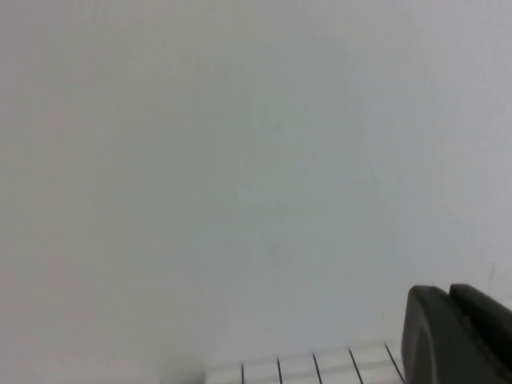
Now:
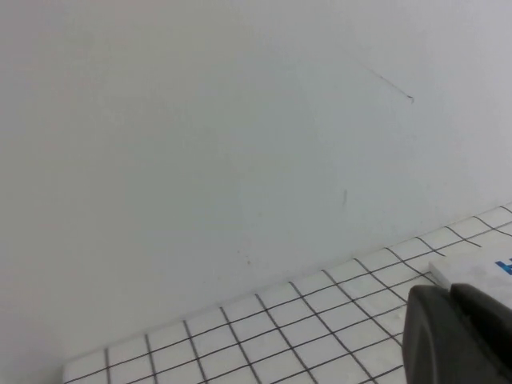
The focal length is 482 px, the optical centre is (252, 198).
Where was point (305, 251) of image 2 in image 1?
hidden
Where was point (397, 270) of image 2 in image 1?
out of view
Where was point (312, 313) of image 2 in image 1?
hidden
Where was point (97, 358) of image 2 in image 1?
out of view
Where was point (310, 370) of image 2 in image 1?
out of view
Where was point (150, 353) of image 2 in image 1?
out of view
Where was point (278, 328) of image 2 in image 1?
out of view
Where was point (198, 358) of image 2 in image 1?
out of view
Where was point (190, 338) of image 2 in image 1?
[320, 374]
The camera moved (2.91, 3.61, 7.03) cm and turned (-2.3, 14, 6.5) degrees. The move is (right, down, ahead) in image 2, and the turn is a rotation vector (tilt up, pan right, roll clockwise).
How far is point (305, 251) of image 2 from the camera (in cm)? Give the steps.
In image 1: hidden, so can't triangulate
Estimated depth ~ 62.7 cm
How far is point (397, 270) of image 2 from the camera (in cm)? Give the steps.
In image 1: out of view, so can't triangulate
Estimated depth ~ 63.3 cm
